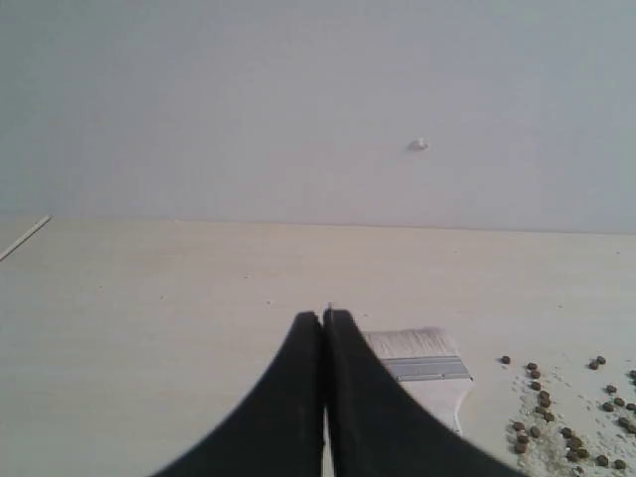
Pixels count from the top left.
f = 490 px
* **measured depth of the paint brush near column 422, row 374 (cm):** 43.0
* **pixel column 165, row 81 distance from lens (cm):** 61.2
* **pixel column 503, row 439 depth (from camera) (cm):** 37.0
